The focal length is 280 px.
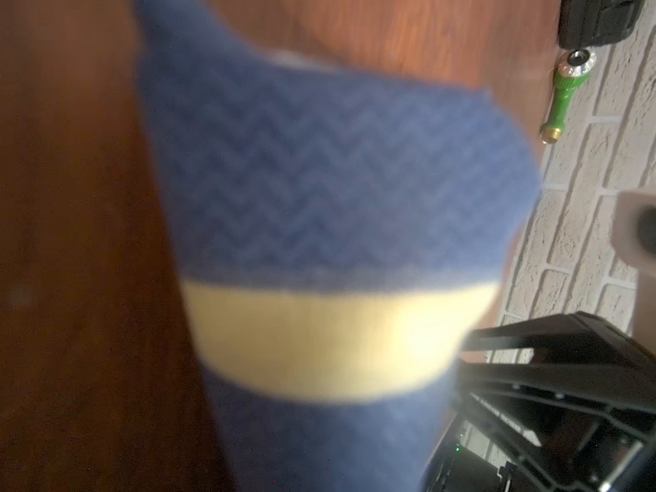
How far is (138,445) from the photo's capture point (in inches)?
2.11

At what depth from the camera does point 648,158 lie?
438 millimetres

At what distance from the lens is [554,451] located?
0.128 meters

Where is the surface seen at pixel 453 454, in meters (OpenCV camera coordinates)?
(0.170, 0.263, 0.361)

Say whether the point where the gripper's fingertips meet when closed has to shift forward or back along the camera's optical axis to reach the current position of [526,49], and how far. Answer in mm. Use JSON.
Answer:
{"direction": "forward", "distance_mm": 117}

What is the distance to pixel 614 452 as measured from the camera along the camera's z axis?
0.110 m

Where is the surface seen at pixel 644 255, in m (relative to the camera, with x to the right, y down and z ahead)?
(0.114, 0.003, 0.094)

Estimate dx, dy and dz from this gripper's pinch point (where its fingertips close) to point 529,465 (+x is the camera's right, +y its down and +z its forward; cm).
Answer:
(4.4, -0.2, -3.2)

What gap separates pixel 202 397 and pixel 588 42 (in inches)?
19.23

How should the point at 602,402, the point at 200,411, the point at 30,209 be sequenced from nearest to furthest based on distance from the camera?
1. the point at 30,209
2. the point at 200,411
3. the point at 602,402

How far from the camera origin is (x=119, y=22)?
38 millimetres

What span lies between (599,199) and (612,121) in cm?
12.7

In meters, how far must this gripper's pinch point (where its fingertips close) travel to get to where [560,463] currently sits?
0.117

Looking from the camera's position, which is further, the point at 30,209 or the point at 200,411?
the point at 200,411

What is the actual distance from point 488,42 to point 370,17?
0.108m

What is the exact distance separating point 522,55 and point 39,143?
0.936 ft

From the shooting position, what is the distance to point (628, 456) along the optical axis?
0.108 metres

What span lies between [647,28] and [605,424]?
65.7 cm

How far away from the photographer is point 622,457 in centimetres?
10.9

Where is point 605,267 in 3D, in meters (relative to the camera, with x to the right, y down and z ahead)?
(0.506, 0.036, 0.478)

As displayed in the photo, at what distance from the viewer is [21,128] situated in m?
0.033

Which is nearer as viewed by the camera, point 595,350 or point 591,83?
point 595,350

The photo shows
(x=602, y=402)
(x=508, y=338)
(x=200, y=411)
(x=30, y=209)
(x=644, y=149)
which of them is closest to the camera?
(x=30, y=209)

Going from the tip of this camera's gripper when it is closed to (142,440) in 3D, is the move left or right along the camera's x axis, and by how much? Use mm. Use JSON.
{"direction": "left", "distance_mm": 40}

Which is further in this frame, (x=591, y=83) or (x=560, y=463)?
(x=591, y=83)

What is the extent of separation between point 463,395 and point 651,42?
2.192 ft

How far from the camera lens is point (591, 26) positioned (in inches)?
11.69
